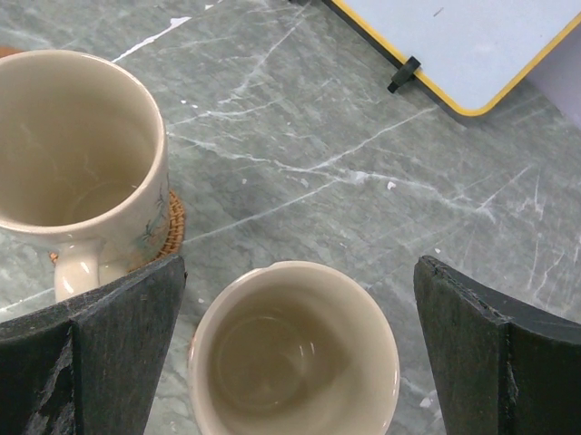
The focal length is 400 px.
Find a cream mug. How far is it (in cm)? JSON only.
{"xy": [48, 154], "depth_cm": 22.9}
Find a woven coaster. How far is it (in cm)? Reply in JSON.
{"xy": [172, 242], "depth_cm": 30.8}
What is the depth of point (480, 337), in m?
0.090
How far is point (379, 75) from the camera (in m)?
0.427
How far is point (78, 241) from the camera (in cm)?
17.5
